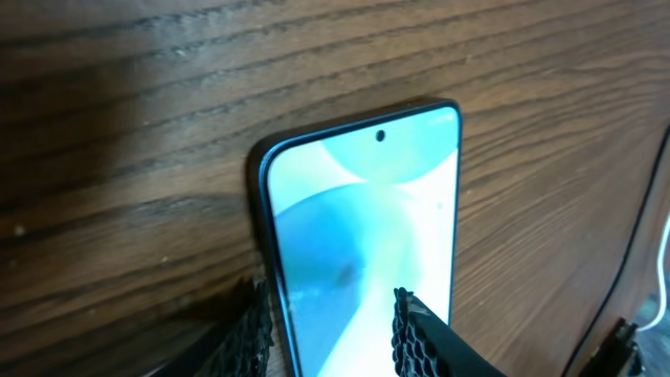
* **range to the phone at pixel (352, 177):** 9 centimetres
* **left-right and up-down from the gripper's centerline to the phone:** 1 centimetre to the right, then 3 centimetres up
